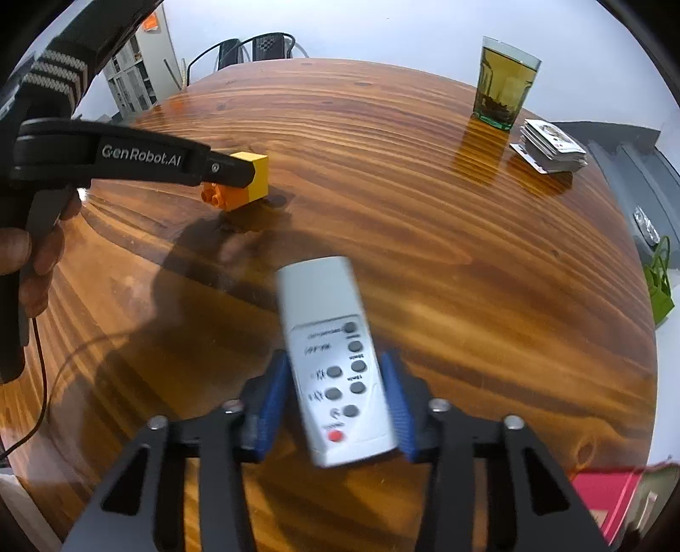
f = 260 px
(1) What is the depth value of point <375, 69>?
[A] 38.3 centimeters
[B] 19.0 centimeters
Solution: [A]
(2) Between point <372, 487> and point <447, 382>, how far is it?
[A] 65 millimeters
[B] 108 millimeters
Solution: [A]
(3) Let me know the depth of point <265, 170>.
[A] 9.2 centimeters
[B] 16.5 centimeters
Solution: [B]
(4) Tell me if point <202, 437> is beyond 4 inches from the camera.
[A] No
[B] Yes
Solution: [A]
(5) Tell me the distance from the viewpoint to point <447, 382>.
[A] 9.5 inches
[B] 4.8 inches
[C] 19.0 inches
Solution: [B]
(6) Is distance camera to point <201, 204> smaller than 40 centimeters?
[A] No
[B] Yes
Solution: [B]
